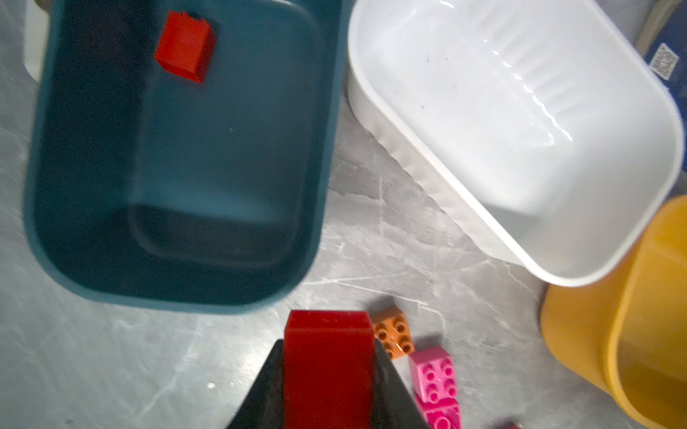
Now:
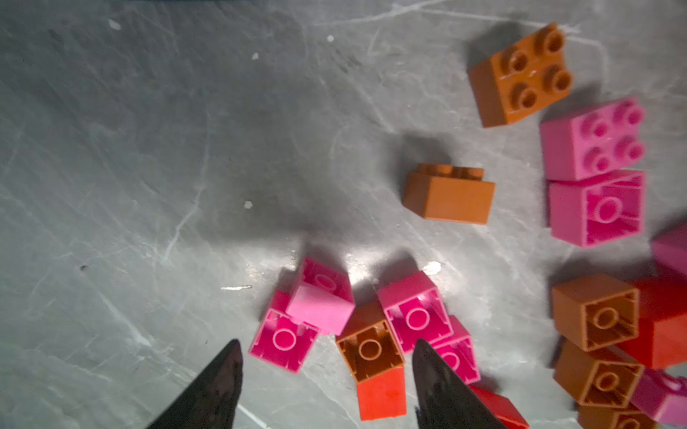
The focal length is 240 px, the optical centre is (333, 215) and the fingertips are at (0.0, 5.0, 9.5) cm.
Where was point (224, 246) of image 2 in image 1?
[185, 415]
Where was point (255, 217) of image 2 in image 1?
[214, 395]
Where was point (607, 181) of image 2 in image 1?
[437, 408]
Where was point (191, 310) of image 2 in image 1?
out of view
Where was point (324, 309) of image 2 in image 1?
out of view
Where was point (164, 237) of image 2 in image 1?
[141, 403]
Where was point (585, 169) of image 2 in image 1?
[427, 396]
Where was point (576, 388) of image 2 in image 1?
out of view
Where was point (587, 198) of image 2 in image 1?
[427, 417]
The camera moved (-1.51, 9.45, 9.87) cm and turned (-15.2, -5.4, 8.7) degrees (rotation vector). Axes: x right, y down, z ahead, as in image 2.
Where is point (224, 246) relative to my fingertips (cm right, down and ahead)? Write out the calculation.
In image 1: (185, 415)
Lens distortion: small, but non-square pixels can throw off triangulation
Depth by eye ≈ 14.7 cm
Right of the camera = (x - centre x) * depth / focal length = (224 - 333) * 14.7 / 240 = -6.7 cm
Down from the camera = (y - centre y) * depth / focal length = (246 - 215) * 14.7 / 240 = 1.9 cm
From the fingertips = (right, down, depth) - fingertips = (-6.7, 1.9, 14.7) - (0.0, 5.0, 9.5) = (-6.7, -3.1, 5.2) cm
If I closed now, would that point be between the fingertips? no
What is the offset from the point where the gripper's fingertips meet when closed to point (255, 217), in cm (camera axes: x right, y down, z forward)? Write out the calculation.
In image 1: (214, 395)
Lens distortion: small, but non-square pixels can throw off triangulation
Depth by eye ≈ 14.4 cm
Right of the camera = (x - centre x) * depth / focal length = (255 - 333) * 14.4 / 240 = -4.7 cm
Down from the camera = (y - centre y) * depth / focal length = (217 - 215) * 14.4 / 240 = 0.1 cm
From the fingertips = (right, down, depth) - fingertips = (-4.7, 0.1, 14.4) - (0.0, 5.0, 9.5) = (-4.7, -4.9, 4.9) cm
If I closed now, would that point be between the fingertips? no
